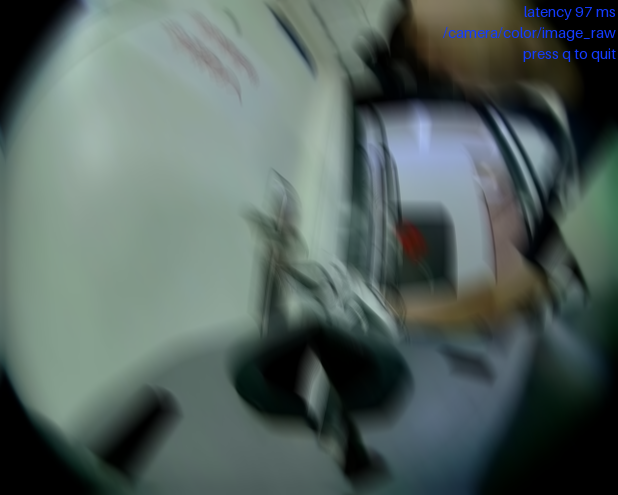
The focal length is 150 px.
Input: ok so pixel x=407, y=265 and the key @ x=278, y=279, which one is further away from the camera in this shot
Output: Pixel x=407, y=265
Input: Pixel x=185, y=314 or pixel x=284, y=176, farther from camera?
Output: Pixel x=284, y=176
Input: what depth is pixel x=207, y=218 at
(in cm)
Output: 17.5 cm
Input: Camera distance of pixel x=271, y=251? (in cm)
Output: 28.1 cm
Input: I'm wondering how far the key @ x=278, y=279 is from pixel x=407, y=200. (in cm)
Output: 366.7 cm
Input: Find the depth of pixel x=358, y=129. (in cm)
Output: 72.5 cm
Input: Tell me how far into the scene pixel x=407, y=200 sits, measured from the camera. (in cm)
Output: 290.4 cm
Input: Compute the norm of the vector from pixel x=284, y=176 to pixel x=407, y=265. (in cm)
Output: 325.7 cm
